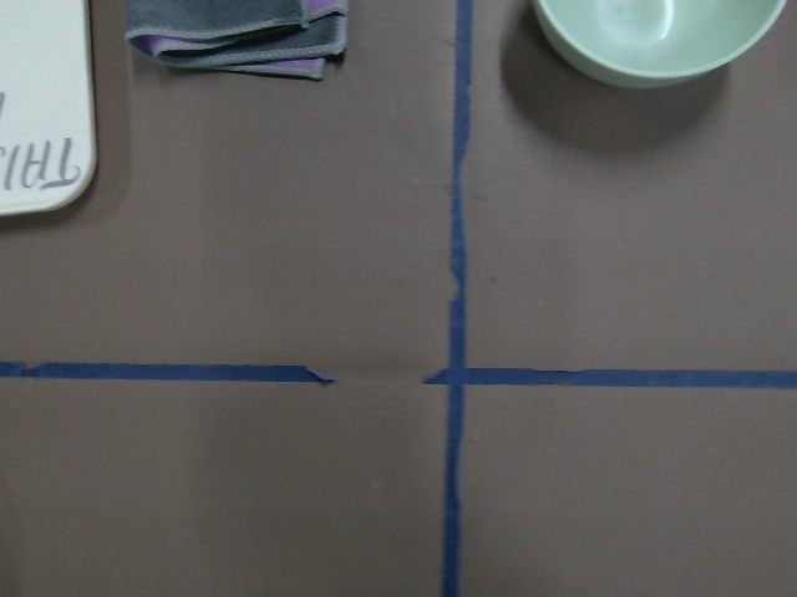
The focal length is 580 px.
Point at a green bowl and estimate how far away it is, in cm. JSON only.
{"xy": [620, 42], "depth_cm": 34.9}
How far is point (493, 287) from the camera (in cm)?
34.4
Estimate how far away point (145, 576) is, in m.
0.344
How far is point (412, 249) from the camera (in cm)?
34.9
